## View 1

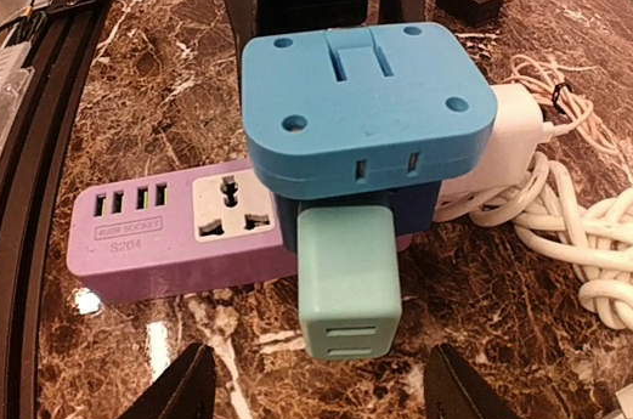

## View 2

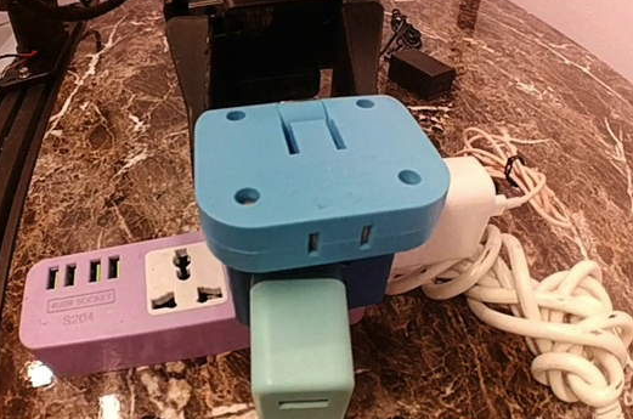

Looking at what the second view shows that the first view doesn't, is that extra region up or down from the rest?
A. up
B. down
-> A.
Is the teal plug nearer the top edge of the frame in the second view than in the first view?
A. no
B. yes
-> A.
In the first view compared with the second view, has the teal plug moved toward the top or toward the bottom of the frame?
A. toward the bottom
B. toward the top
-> B.
